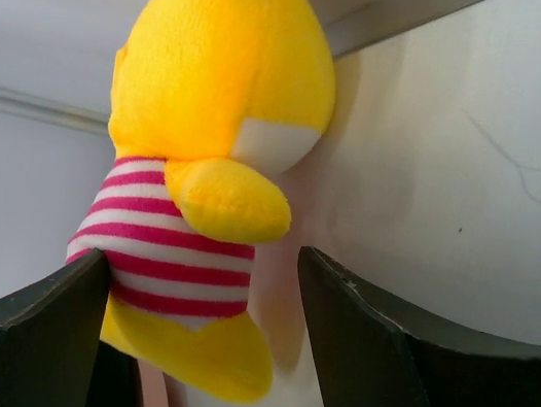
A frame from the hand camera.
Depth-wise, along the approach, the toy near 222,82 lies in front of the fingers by 3.0 centimeters.
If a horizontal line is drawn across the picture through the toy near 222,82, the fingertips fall below it.
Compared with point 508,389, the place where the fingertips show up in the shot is higher.
